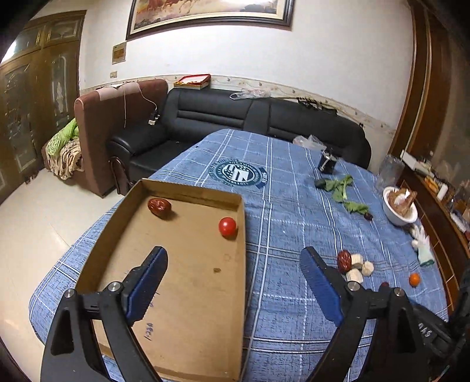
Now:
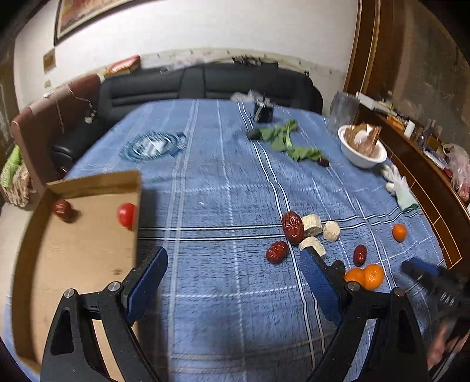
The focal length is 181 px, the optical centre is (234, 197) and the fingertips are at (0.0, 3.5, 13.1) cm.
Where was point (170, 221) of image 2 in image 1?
[261, 240]
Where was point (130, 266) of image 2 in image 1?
[234, 269]
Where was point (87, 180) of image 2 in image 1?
[189, 189]
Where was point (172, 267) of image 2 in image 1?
[263, 273]
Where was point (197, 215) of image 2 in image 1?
[280, 240]
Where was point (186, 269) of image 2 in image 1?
[272, 276]
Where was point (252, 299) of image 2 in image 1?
[314, 304]
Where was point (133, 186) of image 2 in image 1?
[233, 206]
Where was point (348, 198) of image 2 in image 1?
[381, 247]
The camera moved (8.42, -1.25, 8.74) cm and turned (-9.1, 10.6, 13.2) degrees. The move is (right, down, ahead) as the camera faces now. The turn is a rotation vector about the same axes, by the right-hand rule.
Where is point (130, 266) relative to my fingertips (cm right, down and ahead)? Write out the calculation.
Match in image 1: (234, 269)
Lens distortion: too large to triangulate
Depth by eye: about 17.4 cm
Right of the camera: about -12.0 cm
Down from the camera: about 8.0 cm
Offset = (right, down, depth) - fingertips = (-12.0, 8.0, 17.4) - (0.0, 3.5, 13.1) = (-12.0, 4.5, 4.3) cm
Between the fingers? no
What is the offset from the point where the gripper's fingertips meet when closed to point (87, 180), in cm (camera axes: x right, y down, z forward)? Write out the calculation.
Match in image 1: (189, 189)
Lens distortion: too large to triangulate
Depth by eye: about 21.5 cm
Right of the camera: about -23.2 cm
Down from the camera: about -2.7 cm
Offset = (right, down, depth) - fingertips = (-23.2, -2.7, 21.5) - (0.0, 3.5, 13.1) = (-23.2, -6.2, 8.4) cm
Between the fingers? no
